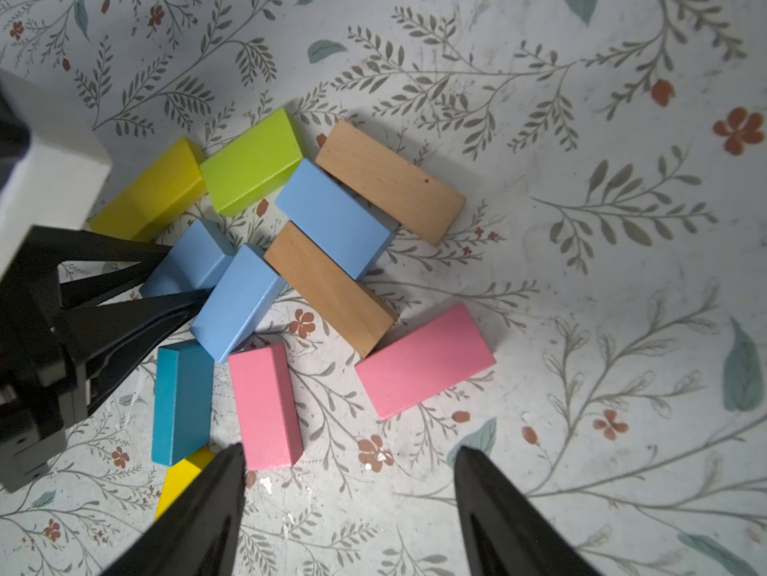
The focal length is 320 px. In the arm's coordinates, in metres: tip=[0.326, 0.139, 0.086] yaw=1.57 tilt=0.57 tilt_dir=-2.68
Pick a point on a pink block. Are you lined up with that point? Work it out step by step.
Pink block: pixel (430, 361)
Spot straight below the gripper: (391, 401)
Error right in the picture ≈ 0.018 m
Error up in the picture ≈ 0.019 m
Picture right, in the arm's axes = (cos(yaw), sin(yaw)) = (cos(1.57), sin(1.57)) = (0.001, 1.000)
Picture up, in the arm's axes = (-sin(yaw), cos(yaw)) = (-1.000, 0.001)
Move = error right · picture right + error up · picture up = 0.018 · (0.001, 1.000) + 0.019 · (-1.000, 0.001) = (-0.019, 0.018) m
Goal = tip + move = (0.326, 0.139) + (-0.019, 0.018) = (0.307, 0.157) m
Distance to move = √((-0.019)² + 0.018²) = 0.026 m
Lined up (within 0.02 m)? 0.026 ≥ 0.02, so no
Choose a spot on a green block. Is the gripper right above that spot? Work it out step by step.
Green block: pixel (250, 169)
Spot straight below the gripper: (391, 401)
Error right in the picture ≈ -0.079 m
Error up in the picture ≈ 0.113 m
Picture right, in the arm's axes = (cos(yaw), sin(yaw)) = (cos(1.57), sin(1.57)) = (0.001, 1.000)
Picture up, in the arm's axes = (-sin(yaw), cos(yaw)) = (-1.000, 0.001)
Move = error right · picture right + error up · picture up = -0.079 · (0.001, 1.000) + 0.113 · (-1.000, 0.001) = (-0.113, -0.079) m
Goal = tip + move = (0.326, 0.139) + (-0.113, -0.079) = (0.213, 0.060) m
Distance to move = √((-0.113)² + (-0.079)²) = 0.138 m
Lined up (within 0.02 m)? 0.138 ≥ 0.02, so no
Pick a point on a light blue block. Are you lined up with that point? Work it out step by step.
Light blue block: pixel (248, 289)
Spot straight below the gripper: (391, 401)
Error right in the picture ≈ -0.080 m
Error up in the picture ≈ 0.050 m
Picture right, in the arm's axes = (cos(yaw), sin(yaw)) = (cos(1.57), sin(1.57)) = (0.001, 1.000)
Picture up, in the arm's axes = (-sin(yaw), cos(yaw)) = (-1.000, 0.001)
Move = error right · picture right + error up · picture up = -0.080 · (0.001, 1.000) + 0.050 · (-1.000, 0.001) = (-0.050, -0.080) m
Goal = tip + move = (0.326, 0.139) + (-0.050, -0.080) = (0.276, 0.059) m
Distance to move = √((-0.050)² + (-0.080)²) = 0.094 m
Lined up (within 0.02 m)? 0.094 ≥ 0.02, so no
